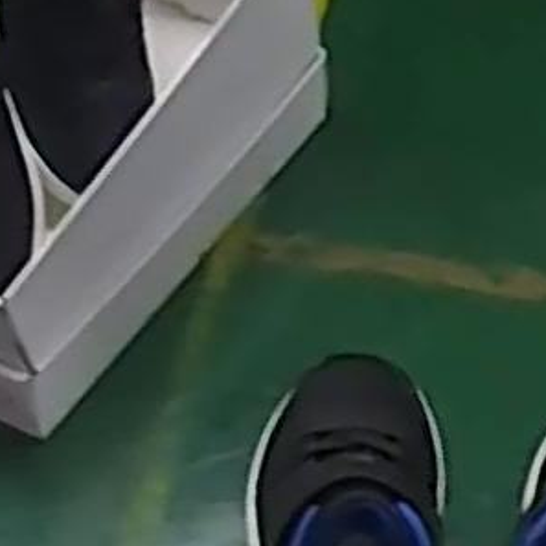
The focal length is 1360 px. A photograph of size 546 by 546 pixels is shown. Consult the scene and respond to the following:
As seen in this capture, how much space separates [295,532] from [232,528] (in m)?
0.107

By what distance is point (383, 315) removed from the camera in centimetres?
78.5

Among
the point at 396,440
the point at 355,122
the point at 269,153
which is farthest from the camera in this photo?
the point at 355,122

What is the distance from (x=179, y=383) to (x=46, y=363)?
0.244 feet

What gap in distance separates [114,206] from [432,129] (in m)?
0.346

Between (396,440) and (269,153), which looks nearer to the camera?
(396,440)

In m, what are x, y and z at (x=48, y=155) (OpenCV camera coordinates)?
(-0.121, -0.064, 0.735)

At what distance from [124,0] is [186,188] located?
9.8cm

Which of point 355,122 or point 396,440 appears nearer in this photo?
point 396,440

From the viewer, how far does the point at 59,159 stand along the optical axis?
73.5 cm

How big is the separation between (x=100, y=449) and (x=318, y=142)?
265 mm

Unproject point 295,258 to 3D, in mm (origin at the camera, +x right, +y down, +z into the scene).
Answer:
(12, -8, 764)

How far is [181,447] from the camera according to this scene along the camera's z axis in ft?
2.173

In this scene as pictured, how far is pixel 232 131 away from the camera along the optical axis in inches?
28.25

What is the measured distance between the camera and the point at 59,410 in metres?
0.674

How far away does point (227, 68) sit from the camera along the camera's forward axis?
2.259ft

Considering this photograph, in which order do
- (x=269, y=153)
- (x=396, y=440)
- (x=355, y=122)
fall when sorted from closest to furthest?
(x=396, y=440), (x=269, y=153), (x=355, y=122)

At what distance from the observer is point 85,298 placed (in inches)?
25.61

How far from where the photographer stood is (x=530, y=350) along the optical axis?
0.809 metres

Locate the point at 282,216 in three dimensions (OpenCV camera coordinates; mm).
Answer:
(5, -34, 816)

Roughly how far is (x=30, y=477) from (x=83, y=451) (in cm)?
2.9

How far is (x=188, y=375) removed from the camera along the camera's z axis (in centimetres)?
69.3
